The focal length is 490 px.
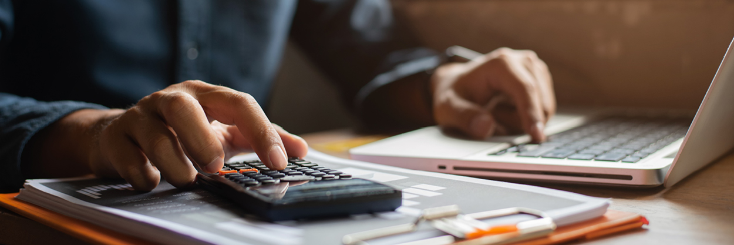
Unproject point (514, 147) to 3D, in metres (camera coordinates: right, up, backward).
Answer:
(0.17, -0.03, -0.55)

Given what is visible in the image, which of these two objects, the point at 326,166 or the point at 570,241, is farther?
the point at 326,166

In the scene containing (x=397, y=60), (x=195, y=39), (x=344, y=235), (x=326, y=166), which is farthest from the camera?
(x=397, y=60)

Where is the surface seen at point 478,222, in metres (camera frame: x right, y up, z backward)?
(0.06, -0.05, -0.25)

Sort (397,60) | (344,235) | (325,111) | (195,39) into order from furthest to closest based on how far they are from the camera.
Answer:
(325,111) > (397,60) > (195,39) > (344,235)

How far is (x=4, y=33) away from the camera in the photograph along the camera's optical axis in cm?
68

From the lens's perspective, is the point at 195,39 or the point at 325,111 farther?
the point at 325,111

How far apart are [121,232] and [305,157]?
247 millimetres

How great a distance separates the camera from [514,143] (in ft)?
1.92

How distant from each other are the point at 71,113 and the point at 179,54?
1.09 ft

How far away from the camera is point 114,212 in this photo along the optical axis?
0.29 meters

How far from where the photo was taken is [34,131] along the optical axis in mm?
518

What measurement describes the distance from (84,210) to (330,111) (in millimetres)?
1158

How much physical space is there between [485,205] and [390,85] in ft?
2.27

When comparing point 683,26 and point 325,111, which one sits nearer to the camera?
point 683,26

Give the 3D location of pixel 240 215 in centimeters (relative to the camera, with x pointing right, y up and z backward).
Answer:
(-8, -6, -29)

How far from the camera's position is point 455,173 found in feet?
1.60

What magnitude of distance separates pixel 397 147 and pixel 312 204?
305 mm

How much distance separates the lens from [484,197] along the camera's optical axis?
0.33 meters

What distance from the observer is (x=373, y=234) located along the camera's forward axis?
0.24m

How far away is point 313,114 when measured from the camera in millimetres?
1417

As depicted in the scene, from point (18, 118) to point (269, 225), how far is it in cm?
43

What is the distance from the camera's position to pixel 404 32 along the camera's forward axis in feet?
3.95
